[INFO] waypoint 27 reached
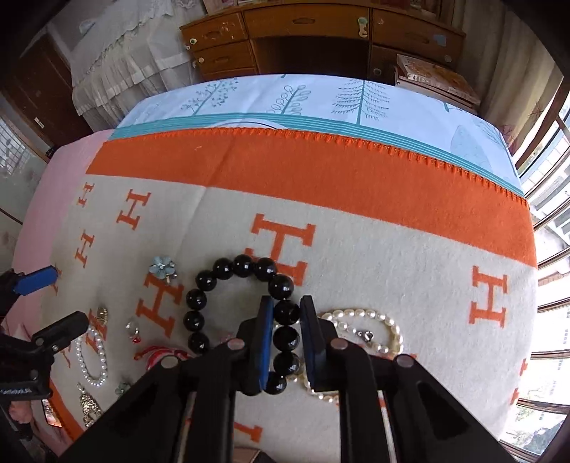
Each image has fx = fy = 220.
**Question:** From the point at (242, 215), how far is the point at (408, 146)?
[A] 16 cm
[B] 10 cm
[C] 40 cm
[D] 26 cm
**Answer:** [A] 16 cm

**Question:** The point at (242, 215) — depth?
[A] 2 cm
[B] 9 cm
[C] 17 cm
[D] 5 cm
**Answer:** [C] 17 cm

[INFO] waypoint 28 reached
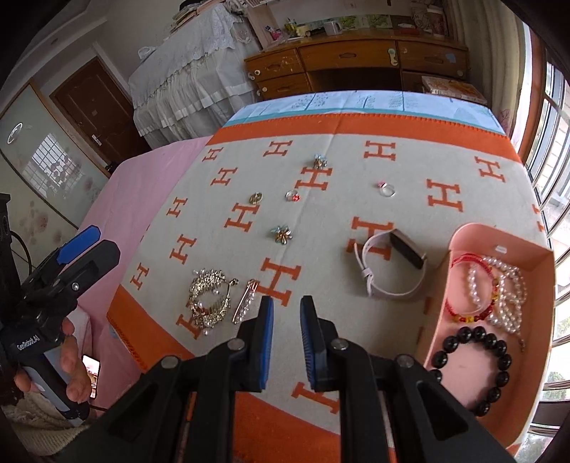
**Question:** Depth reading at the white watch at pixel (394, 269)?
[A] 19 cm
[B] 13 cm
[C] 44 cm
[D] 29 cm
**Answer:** [A] 19 cm

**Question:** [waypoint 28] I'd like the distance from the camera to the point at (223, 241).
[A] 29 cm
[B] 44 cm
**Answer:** [A] 29 cm

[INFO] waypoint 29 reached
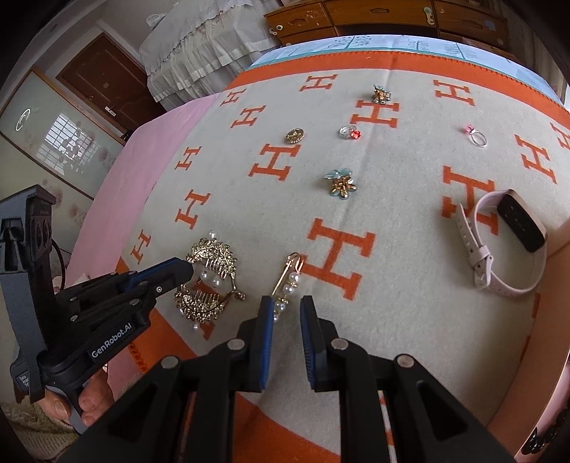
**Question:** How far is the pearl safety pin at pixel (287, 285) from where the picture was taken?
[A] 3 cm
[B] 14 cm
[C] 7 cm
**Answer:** [B] 14 cm

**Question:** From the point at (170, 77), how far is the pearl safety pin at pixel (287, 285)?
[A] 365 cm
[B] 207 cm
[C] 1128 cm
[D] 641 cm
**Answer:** [B] 207 cm

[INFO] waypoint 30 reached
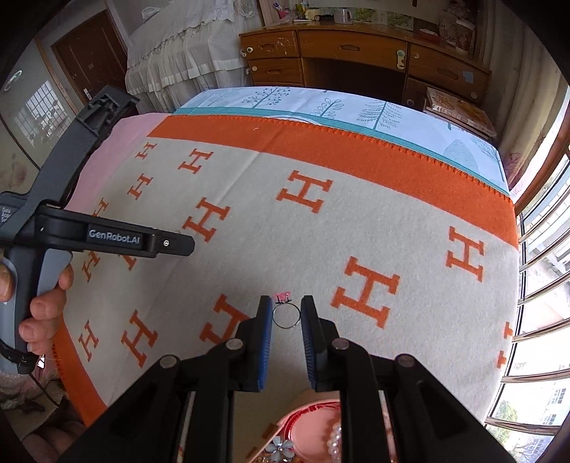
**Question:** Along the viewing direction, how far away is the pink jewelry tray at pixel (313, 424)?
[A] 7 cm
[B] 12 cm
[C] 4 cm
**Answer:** [B] 12 cm

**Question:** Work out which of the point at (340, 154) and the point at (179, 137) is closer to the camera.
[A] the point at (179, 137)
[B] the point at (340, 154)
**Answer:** [B] the point at (340, 154)

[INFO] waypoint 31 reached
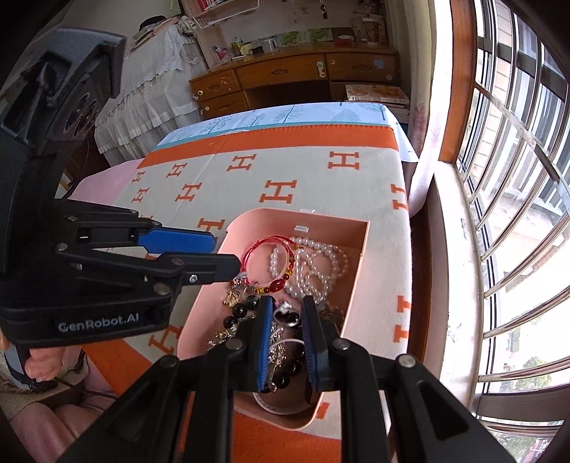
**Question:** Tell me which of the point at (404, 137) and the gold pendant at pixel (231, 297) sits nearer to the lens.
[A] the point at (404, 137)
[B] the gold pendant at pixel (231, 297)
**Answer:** [B] the gold pendant at pixel (231, 297)

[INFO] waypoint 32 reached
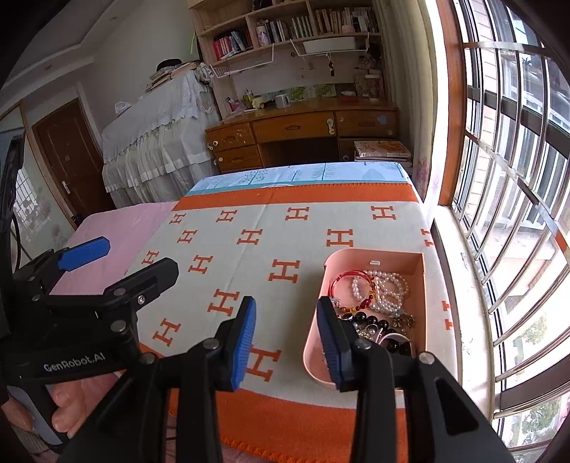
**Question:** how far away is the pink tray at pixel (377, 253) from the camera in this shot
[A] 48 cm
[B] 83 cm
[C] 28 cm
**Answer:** [C] 28 cm

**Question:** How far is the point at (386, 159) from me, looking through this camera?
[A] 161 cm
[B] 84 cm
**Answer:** [B] 84 cm

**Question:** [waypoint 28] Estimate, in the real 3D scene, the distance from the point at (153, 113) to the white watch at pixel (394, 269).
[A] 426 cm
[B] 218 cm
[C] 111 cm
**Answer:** [B] 218 cm

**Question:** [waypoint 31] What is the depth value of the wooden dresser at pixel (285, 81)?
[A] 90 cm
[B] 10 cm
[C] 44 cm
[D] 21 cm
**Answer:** [A] 90 cm

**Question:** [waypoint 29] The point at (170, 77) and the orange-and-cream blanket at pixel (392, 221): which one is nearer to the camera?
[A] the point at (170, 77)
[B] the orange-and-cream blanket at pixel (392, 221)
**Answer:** [B] the orange-and-cream blanket at pixel (392, 221)

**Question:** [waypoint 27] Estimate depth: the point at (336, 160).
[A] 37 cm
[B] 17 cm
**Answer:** [B] 17 cm

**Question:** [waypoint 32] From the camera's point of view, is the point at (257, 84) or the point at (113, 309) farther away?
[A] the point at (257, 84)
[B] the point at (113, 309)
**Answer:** [A] the point at (257, 84)

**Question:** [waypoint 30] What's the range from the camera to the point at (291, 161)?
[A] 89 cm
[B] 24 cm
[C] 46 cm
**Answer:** [B] 24 cm

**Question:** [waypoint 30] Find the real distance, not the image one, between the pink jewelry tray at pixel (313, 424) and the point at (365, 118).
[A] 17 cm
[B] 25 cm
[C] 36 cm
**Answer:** [C] 36 cm

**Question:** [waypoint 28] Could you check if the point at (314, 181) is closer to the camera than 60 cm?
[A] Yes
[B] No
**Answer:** [A] Yes

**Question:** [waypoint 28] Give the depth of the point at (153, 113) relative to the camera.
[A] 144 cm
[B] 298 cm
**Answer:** [A] 144 cm

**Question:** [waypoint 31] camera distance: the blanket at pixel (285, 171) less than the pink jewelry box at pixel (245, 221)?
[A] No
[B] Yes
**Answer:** [A] No

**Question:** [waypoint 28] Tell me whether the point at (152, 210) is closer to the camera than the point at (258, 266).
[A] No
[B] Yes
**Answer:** [A] No

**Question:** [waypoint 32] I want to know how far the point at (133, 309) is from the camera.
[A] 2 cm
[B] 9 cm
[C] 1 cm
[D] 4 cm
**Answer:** [B] 9 cm

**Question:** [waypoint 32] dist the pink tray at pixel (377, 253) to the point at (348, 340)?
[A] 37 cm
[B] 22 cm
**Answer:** [B] 22 cm

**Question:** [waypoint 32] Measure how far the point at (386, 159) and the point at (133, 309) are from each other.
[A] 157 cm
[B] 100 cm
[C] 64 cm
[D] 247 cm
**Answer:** [B] 100 cm

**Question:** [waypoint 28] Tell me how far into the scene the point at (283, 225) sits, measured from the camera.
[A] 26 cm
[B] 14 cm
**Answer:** [A] 26 cm

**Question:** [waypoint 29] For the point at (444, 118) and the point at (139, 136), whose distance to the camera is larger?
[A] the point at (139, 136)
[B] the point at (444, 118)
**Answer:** [A] the point at (139, 136)

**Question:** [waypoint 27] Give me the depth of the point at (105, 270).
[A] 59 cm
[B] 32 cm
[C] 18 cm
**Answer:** [C] 18 cm

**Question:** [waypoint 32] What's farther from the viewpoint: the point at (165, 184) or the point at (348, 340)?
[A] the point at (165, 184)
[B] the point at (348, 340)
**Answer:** [A] the point at (165, 184)

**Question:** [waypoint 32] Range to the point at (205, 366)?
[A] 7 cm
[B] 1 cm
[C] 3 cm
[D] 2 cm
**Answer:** [A] 7 cm

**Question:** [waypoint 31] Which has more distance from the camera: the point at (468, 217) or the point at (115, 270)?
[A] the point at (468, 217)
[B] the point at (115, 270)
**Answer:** [A] the point at (468, 217)

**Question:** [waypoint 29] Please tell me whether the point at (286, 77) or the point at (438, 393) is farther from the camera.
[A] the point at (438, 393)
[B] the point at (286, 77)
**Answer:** [B] the point at (286, 77)

